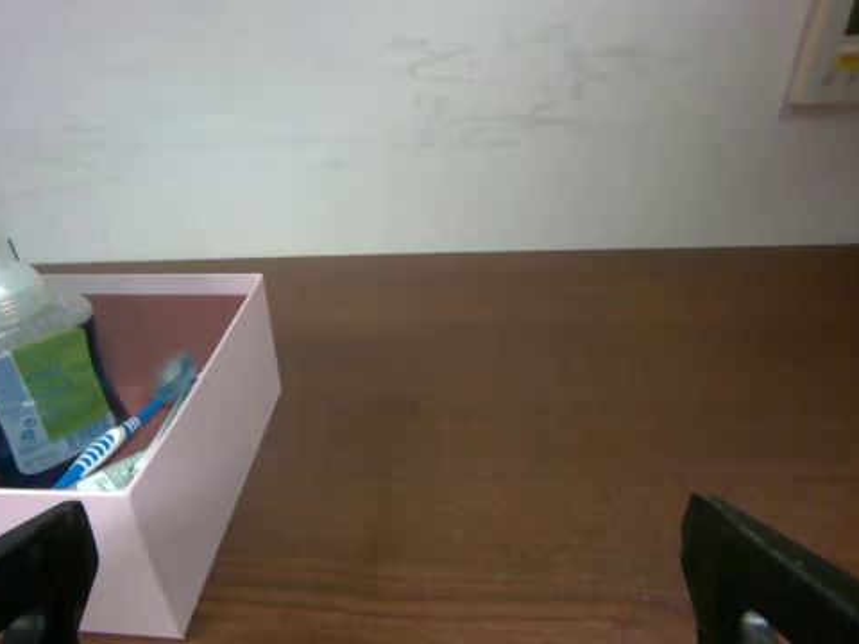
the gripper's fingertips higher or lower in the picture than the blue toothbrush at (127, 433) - lower
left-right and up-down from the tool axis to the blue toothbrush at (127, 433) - 155 millimetres left / 145 millimetres down
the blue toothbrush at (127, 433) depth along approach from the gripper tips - 228 millimetres
